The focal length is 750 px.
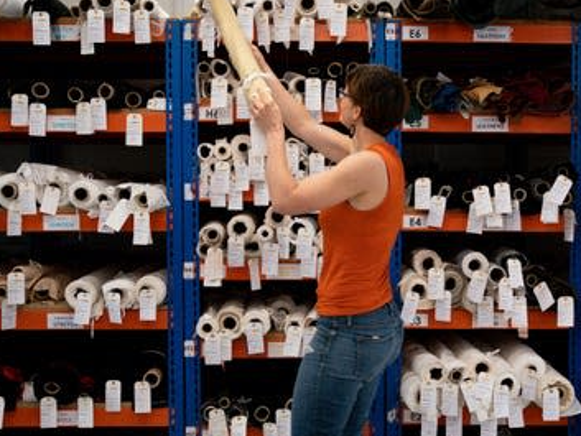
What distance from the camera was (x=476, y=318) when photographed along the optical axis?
3.35m

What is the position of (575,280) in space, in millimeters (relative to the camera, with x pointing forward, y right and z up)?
(3413, 1337, -292)

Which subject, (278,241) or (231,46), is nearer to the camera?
(231,46)

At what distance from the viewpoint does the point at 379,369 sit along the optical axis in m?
2.60

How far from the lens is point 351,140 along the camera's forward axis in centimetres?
289

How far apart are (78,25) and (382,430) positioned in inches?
91.2

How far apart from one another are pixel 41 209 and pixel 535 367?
2344mm

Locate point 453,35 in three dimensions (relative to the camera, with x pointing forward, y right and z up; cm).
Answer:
(339, 74, 83)

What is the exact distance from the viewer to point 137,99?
3595 mm

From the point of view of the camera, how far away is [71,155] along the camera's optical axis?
4565 millimetres

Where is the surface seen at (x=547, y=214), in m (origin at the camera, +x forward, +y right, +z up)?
(3.29, 1.15, 0.02)

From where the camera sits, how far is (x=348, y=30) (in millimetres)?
3430

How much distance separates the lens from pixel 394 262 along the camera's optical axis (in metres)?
3.40

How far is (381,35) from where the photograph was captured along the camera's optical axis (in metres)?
3.43

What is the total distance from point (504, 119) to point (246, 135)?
118cm

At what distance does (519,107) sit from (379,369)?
1455 millimetres

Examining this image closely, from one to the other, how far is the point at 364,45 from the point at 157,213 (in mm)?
1289

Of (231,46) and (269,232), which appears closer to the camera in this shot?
(231,46)

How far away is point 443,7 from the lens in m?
3.39

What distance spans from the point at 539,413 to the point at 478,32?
5.79ft
